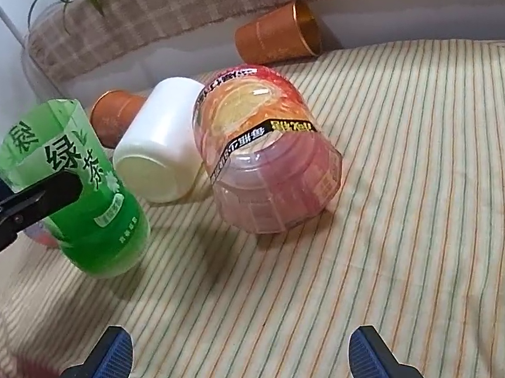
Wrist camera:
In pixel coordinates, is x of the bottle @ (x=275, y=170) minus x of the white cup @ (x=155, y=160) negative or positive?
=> Positive.
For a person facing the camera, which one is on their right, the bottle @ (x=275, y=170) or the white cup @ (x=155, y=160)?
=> The white cup.
